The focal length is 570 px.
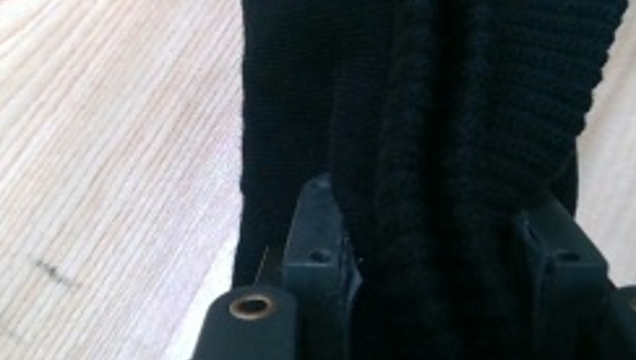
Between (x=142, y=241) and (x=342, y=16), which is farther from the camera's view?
(x=142, y=241)

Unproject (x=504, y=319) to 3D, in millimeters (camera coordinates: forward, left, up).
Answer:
(80, -27, -20)

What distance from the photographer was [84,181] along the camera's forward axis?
0.568 ft

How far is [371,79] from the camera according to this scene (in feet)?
0.323

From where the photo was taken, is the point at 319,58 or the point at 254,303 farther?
the point at 319,58

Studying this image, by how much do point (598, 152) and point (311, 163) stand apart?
0.269 ft

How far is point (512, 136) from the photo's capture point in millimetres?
90

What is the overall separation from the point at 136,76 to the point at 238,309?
12.0cm

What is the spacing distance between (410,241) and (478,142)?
0.064 ft

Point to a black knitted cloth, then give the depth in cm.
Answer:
(433, 118), 9.1 cm

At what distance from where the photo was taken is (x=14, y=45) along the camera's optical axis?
0.185m

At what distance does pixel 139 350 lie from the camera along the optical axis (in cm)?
16.2

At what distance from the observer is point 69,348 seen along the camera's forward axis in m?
0.166

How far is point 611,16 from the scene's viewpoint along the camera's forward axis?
88 millimetres

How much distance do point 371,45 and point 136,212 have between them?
97mm

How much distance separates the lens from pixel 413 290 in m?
0.082

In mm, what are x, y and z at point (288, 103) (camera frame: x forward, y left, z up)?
(115, 6, 15)

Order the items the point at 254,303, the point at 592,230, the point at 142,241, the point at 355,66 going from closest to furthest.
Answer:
the point at 254,303 → the point at 355,66 → the point at 592,230 → the point at 142,241
